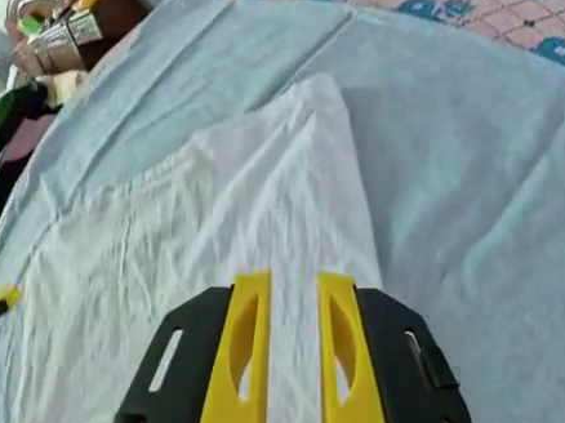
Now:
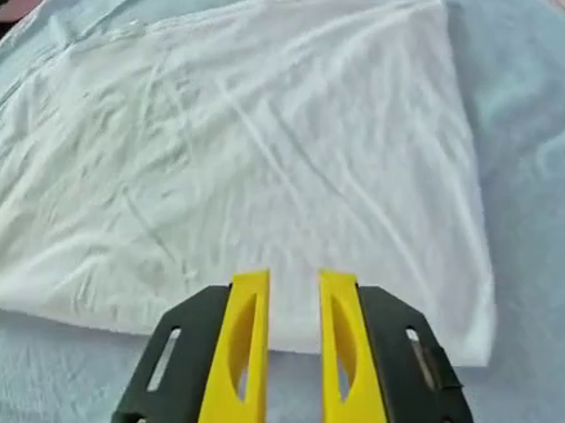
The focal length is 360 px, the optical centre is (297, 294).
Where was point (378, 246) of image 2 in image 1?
[302, 420]
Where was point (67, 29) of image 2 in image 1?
[55, 193]
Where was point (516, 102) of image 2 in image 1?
[436, 205]
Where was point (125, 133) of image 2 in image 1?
[113, 318]
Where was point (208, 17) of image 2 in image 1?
[152, 179]
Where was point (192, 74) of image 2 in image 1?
[149, 250]
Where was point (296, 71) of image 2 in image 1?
[223, 238]
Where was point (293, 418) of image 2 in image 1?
out of view
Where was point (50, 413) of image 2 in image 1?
out of view
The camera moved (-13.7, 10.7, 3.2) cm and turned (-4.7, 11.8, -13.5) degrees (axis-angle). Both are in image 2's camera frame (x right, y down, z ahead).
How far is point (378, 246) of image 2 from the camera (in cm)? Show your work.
Match in image 1: (302, 420)
Lens distortion: small
Without the rotation = (302, 420) rotated by (4.7, -11.8, 13.5) degrees = (202, 380)
Shift in x = 202 − 378 = -176 px
Pixels from centre = 202 − 297 = -95 px
Depth = (focal length × move right − pixels from centre × move ahead) ÷ shift = (360 × (-13.7) − (-95) × 3.2) ÷ (-176) = (-4932 − (-304)) ÷ (-176) = -4628 ÷ (-176) = 26.3 cm
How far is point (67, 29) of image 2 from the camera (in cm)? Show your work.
Match in image 1: (55, 193)
Lens distortion: too large to triangulate
Depth ≈ 48.8 cm
